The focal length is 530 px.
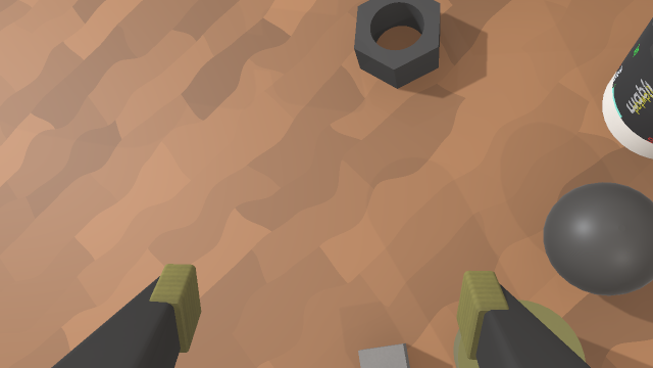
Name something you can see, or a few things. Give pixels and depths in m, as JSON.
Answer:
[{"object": "nut", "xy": [403, 60], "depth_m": 0.241}, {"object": "ball", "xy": [602, 238], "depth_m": 0.184}]

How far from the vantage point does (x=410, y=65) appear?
24.4 centimetres

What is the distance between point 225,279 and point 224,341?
28 mm

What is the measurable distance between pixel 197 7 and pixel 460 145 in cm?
16.5

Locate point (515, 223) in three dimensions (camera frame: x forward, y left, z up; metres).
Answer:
(0.232, -0.083, -0.017)

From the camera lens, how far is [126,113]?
0.945 feet

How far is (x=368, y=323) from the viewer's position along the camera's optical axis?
0.766 feet

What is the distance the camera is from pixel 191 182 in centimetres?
26.9

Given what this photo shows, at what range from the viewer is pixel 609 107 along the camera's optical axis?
0.228 m

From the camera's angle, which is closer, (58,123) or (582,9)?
(582,9)

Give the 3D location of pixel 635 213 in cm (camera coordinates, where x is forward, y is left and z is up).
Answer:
(18.5, -10.7, -1.0)

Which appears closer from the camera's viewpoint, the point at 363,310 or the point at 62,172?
the point at 363,310

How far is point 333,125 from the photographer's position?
0.859 feet

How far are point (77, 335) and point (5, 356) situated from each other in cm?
4.0

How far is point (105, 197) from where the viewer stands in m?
0.277

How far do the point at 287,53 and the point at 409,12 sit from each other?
0.217 feet

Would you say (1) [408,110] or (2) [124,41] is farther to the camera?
(2) [124,41]

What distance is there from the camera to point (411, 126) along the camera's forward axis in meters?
0.253
